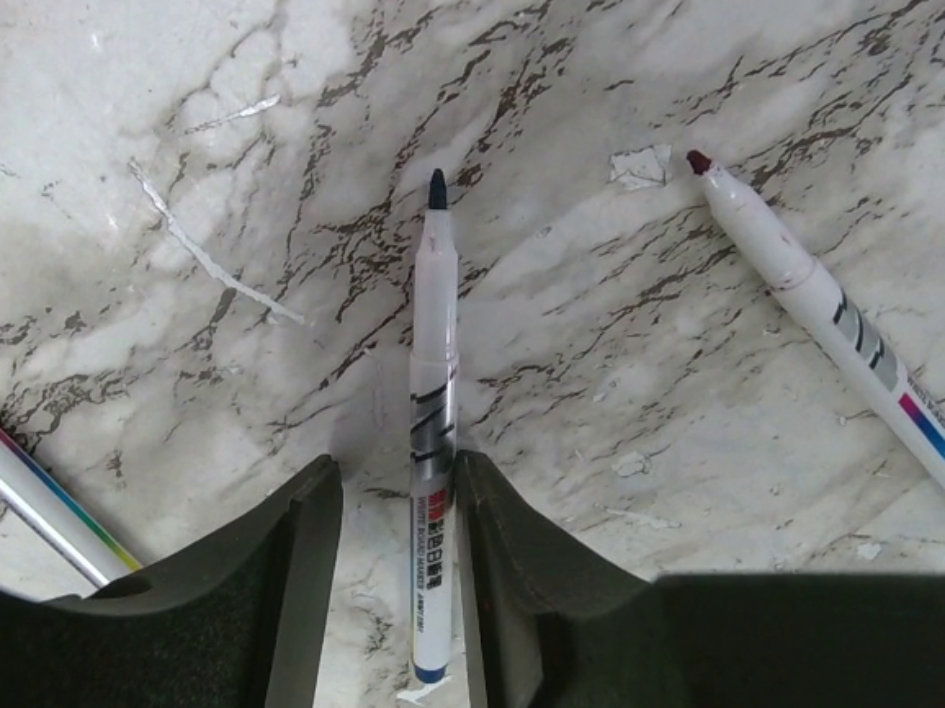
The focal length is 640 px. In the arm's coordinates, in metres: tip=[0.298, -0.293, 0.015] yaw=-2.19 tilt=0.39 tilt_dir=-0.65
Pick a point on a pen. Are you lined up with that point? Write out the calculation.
Pen: pixel (811, 296)
Where the gripper would land: (397, 462)
Gap right in the picture ≈ 0.080 m
Gap up in the picture ≈ 0.045 m
Picture right, in the arm's axes = (cos(yaw), sin(yaw)) = (cos(-2.19), sin(-2.19)) = (-0.580, -0.814)
Picture up, in the arm's axes = (-sin(yaw), cos(yaw)) = (0.814, -0.580)
Move = gap right · picture right + gap up · picture up = 0.080 · (-0.580, -0.814) + 0.045 · (0.814, -0.580) = (-0.010, -0.091) m
New position = tip + move = (0.298, -0.293) + (-0.010, -0.091) = (0.288, -0.384) m
Distance to move = √((-0.010)² + (-0.091)²) = 0.092 m
Lined up (within 0.02 m)? 0.092 ≥ 0.02, so no
